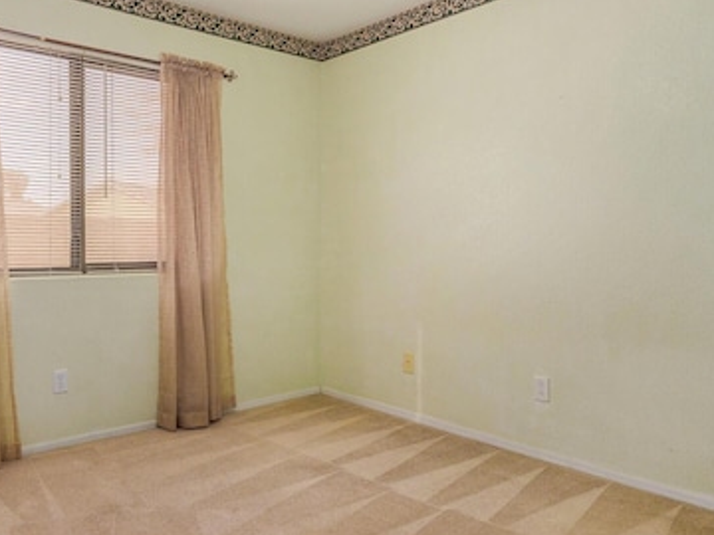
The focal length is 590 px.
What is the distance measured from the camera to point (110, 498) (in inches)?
96.5

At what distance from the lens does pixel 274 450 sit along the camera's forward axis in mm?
3148

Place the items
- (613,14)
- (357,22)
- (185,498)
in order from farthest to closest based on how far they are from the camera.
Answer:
(357,22)
(613,14)
(185,498)

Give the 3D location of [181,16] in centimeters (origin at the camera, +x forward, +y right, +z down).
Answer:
(343, -109, -155)

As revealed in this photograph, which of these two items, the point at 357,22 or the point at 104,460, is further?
the point at 357,22

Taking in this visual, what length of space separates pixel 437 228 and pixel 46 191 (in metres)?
2.27

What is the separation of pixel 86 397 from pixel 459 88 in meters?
2.77

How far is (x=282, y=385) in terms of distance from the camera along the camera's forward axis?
4137 mm

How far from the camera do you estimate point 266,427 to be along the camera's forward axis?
354 centimetres

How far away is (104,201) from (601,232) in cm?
260

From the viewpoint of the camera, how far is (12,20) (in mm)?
2716

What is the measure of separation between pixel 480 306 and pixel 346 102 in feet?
5.62

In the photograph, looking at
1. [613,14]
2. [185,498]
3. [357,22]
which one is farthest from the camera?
[357,22]

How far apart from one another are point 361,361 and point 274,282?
2.66 feet

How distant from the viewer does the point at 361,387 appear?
13.5 feet

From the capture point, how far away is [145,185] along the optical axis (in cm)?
332

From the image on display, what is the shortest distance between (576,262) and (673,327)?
19.6 inches

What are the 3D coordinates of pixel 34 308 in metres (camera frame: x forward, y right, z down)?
(2.85, -1.70, 0.22)

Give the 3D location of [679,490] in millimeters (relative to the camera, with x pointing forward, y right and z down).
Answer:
(2858, 1359, 963)

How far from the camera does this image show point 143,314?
3.32 meters

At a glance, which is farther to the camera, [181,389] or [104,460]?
[181,389]

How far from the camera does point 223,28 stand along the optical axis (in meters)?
3.66
